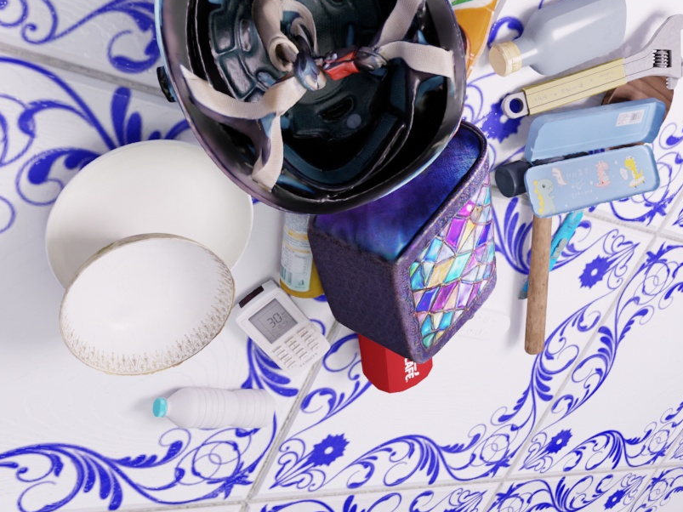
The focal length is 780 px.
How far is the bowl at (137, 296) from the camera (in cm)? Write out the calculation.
Edge pixels: (60, 305), (233, 305)
Actual size ≈ 15.1 cm
Apparent size = 233 − 60 = 173 px
Depth = focal length × actual size / apparent size = 780 × 15.1 / 173 = 68.1 cm
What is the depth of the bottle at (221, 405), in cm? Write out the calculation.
Edge pixels: (152, 406), (274, 411)
Actual size ≈ 13.6 cm
Apparent size = √((274 − 152)² + (411 − 406)²) = 122 px
Depth = focal length × actual size / apparent size = 780 × 13.6 / 122 = 87.0 cm
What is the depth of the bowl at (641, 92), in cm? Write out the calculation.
Edge pixels: (605, 93), (670, 109)
Actual size ≈ 8.4 cm
Apparent size = √((670 − 605)² + (109 − 93)²) = 67 px
Depth = focal length × actual size / apparent size = 780 × 8.4 / 67 = 97.8 cm
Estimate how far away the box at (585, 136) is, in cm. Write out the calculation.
Edge pixels: (523, 176), (658, 175)
Actual size ≈ 16.3 cm
Apparent size = √((658 − 523)² + (176 − 175)²) = 135 px
Depth = focal length × actual size / apparent size = 780 × 16.3 / 135 = 94.2 cm
